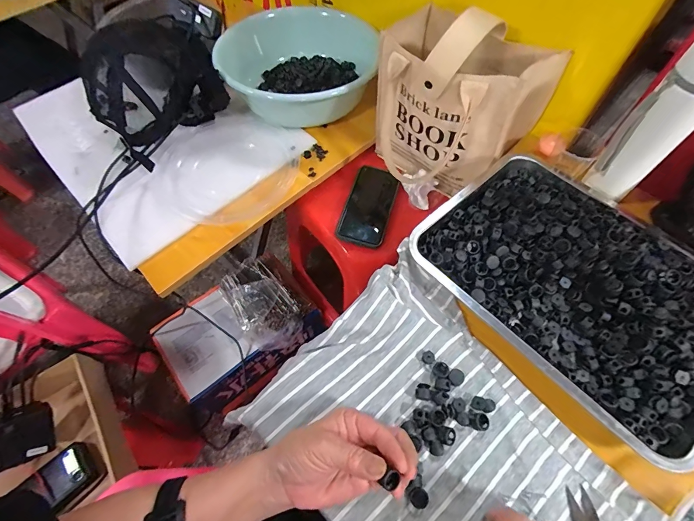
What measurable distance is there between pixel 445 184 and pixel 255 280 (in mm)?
467

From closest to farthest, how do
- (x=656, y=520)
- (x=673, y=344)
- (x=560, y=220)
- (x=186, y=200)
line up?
(x=656, y=520) → (x=673, y=344) → (x=560, y=220) → (x=186, y=200)

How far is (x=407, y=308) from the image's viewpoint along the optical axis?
0.430 meters

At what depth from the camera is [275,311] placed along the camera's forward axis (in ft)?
2.506

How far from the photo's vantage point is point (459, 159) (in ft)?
1.795

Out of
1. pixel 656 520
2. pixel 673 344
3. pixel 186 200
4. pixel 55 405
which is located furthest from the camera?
pixel 55 405

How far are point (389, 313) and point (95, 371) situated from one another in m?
0.624

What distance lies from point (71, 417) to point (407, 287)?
0.656m

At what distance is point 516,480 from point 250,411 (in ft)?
0.914

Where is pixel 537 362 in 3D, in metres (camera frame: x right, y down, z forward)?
(0.198, 0.106, 0.365)

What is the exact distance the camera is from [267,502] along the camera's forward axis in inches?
12.70

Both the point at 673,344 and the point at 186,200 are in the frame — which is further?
the point at 186,200

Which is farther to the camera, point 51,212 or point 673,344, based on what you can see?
point 51,212

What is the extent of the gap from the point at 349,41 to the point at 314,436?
76.0 centimetres

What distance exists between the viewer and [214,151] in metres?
0.609

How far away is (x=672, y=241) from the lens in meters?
0.436

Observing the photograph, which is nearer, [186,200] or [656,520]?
[656,520]

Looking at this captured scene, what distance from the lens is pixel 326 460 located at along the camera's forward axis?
11.90 inches

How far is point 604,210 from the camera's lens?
0.448 metres

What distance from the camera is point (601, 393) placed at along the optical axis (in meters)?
0.364

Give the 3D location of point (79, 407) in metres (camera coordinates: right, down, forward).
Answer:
(-0.493, 0.270, 0.647)

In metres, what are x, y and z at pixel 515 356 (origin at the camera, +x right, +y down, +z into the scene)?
(0.193, 0.110, 0.402)

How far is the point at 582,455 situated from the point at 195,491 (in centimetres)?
37.6
